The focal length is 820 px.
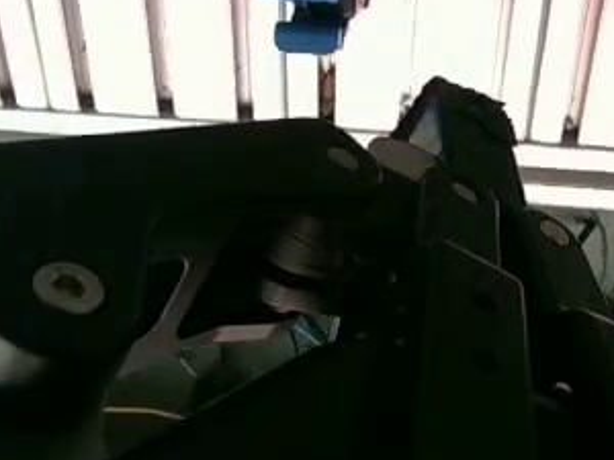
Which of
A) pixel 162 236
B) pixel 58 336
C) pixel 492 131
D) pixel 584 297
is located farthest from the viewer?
pixel 492 131

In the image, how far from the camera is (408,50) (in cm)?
37.4

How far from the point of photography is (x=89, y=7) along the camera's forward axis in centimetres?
38.7

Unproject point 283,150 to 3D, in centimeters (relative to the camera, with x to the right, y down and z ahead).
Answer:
(-0.3, -1.1, 10.8)

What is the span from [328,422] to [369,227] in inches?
1.47

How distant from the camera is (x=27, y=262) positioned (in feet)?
0.252

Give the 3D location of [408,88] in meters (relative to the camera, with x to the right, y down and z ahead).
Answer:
(0.049, -0.068, 0.386)

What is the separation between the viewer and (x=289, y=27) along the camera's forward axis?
0.664 feet

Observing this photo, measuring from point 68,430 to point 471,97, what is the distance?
0.363 ft

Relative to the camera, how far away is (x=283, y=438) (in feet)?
0.246

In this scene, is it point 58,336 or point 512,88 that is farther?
point 512,88

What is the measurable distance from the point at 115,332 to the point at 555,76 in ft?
1.095

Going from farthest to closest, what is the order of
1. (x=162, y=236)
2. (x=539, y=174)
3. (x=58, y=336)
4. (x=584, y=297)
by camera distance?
(x=539, y=174) > (x=584, y=297) > (x=162, y=236) > (x=58, y=336)

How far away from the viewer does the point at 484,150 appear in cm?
14.4

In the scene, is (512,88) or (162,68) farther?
(162,68)

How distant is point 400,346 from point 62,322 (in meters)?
0.036

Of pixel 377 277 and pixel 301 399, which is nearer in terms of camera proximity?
pixel 301 399

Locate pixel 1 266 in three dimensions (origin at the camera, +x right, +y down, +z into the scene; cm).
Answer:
(-2.7, 0.3, 7.5)

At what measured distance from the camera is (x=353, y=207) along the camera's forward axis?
0.108m

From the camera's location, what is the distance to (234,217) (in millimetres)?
99

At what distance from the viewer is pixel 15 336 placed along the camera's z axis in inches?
2.76

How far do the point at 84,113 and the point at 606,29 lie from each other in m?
0.258
